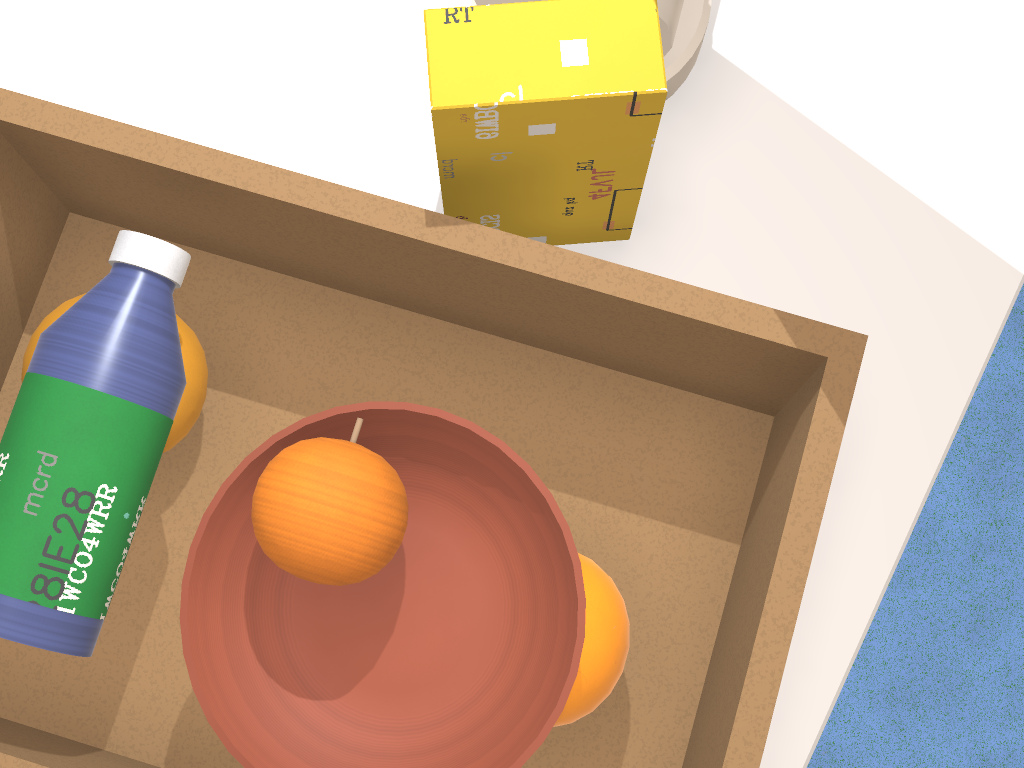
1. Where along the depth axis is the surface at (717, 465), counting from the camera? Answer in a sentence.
The camera is separated from the surface at (717, 465) by 67.7 cm.
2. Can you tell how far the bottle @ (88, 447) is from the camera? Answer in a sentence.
As far as I can tell, the bottle @ (88, 447) is 54.3 cm from the camera.
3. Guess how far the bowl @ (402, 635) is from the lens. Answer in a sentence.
As far as I can tell, the bowl @ (402, 635) is 58.2 cm from the camera.
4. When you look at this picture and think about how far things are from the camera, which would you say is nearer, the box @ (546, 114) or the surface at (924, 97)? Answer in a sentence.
Between the box @ (546, 114) and the surface at (924, 97), the lens is nearest to the box @ (546, 114).
